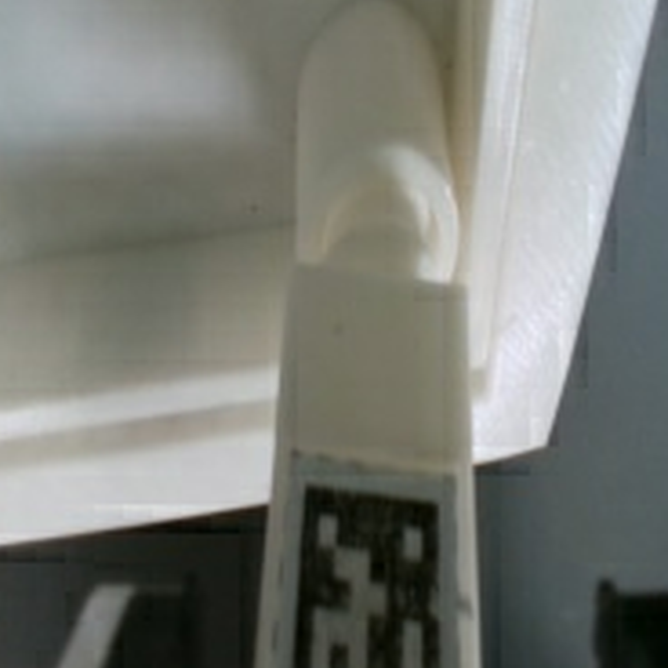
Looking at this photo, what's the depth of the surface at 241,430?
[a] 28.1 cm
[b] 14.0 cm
[b] 14.0 cm
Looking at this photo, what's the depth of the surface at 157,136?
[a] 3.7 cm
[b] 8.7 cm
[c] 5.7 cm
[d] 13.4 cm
[d] 13.4 cm
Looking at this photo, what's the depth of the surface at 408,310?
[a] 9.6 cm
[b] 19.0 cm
[a] 9.6 cm
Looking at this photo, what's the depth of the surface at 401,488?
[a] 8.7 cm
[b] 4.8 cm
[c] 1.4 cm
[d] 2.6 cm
[a] 8.7 cm
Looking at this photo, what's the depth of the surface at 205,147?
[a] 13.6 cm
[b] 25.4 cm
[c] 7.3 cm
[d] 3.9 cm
[a] 13.6 cm
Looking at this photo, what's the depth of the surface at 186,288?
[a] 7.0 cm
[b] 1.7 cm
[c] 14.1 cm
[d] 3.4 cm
[c] 14.1 cm
